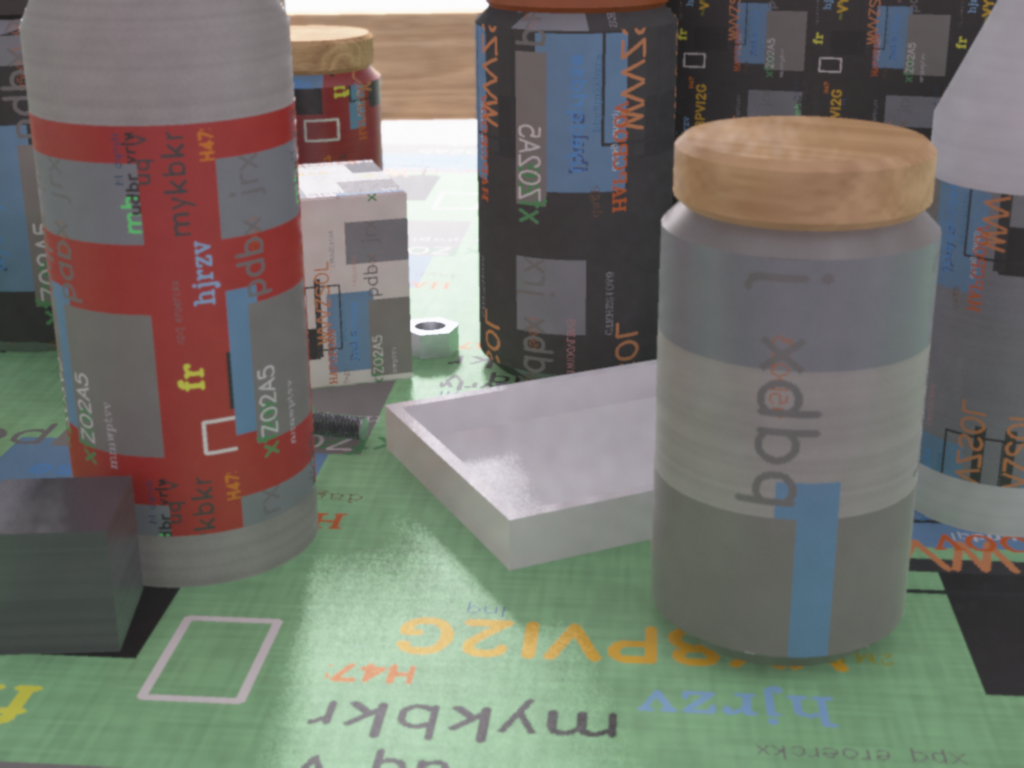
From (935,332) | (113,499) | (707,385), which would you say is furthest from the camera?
(935,332)

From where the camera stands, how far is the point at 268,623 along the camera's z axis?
14.55 inches

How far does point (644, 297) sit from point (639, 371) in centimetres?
3.2

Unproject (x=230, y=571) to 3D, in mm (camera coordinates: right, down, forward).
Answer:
(-75, 50, 389)

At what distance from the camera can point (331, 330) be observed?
0.52 meters

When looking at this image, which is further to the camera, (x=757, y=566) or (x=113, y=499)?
(x=113, y=499)

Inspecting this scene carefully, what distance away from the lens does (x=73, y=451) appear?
39.0 centimetres

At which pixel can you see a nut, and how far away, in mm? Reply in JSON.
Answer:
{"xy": [434, 338], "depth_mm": 556}

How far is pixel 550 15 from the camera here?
0.48m

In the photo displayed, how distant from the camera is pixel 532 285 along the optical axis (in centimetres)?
51.5

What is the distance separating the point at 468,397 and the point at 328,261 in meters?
0.08

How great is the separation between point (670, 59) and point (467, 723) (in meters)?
0.27

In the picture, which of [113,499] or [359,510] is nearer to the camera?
[113,499]

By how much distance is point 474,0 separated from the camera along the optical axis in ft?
9.51

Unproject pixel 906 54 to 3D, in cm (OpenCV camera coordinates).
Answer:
(14.2, -11.8, 52.7)

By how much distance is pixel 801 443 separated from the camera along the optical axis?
32.3 centimetres

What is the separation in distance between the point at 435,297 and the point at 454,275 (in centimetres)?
3.5

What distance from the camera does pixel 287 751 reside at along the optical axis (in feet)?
1.04
